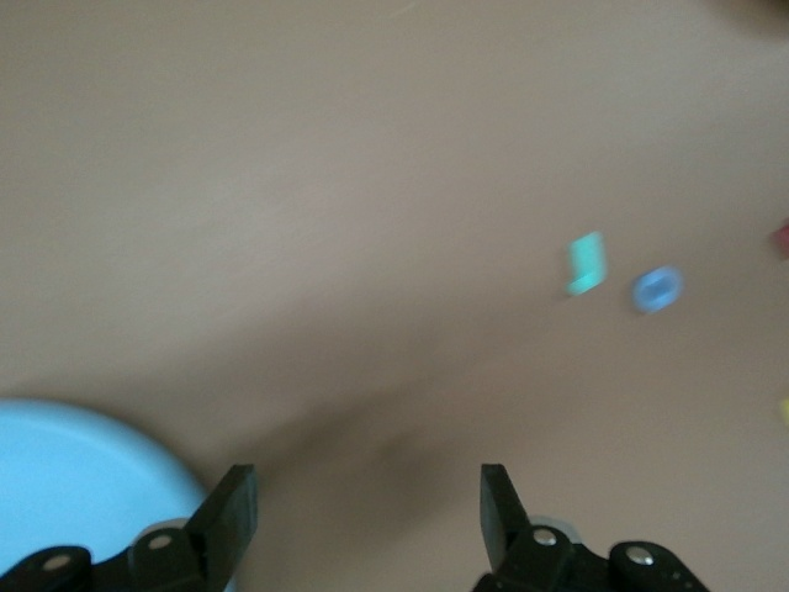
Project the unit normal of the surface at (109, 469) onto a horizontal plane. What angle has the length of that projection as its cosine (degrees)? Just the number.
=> 71
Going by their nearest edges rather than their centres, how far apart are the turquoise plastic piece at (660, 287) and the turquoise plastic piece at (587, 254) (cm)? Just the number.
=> 2
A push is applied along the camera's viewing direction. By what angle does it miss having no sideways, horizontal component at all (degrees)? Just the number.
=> 12
